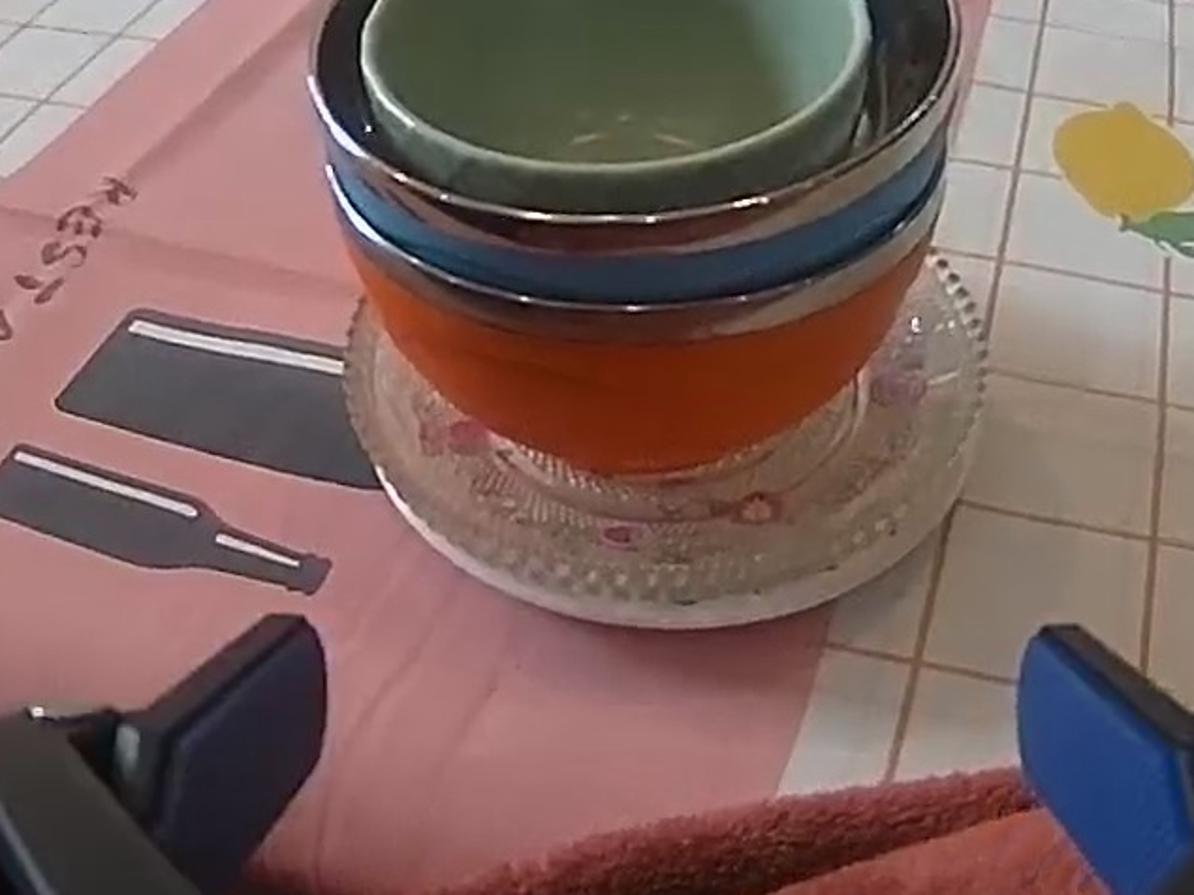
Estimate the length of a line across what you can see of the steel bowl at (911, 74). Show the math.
Real size ≈ 12.6 cm
Edge pixels: (308, 72), (962, 43)
Apparent size = √((962 - 308)² + (72 - 43)²) = 655 px
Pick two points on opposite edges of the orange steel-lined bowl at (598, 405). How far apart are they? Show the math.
Real size ≈ 9.3 cm
Edge pixels: (397, 351), (871, 358)
Apparent size = √((871 - 397)² + (358 - 351)²) = 474 px
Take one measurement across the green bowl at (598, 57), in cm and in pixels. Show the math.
Real size ≈ 9.8 cm
Edge pixels: (360, 57), (865, 57)
Apparent size = 865 - 360 = 505 px
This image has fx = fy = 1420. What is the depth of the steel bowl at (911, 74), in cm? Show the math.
Distance = focal length × real size / apparent size = 1420 × 12.6 / 655 = 27.3 cm
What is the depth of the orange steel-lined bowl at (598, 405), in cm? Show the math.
Distance = focal length × real size / apparent size = 1420 × 9.3 / 474 = 27.9 cm
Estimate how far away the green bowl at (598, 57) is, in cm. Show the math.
Distance = focal length × real size / apparent size = 1420 × 9.8 / 505 = 27.6 cm
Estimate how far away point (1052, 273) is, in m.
0.40
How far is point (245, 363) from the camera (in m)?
0.37
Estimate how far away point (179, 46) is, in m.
0.50
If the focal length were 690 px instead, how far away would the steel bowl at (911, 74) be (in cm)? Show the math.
Distance = focal length × real size / apparent size = 690 × 12.6 / 655 = 13.3 cm
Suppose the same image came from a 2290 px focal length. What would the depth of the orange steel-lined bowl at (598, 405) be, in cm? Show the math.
Distance = focal length × real size / apparent size = 2290 × 9.3 / 474 = 44.9 cm
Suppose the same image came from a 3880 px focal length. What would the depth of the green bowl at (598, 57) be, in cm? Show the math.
Distance = focal length × real size / apparent size = 3880 × 9.8 / 505 = 75.3 cm
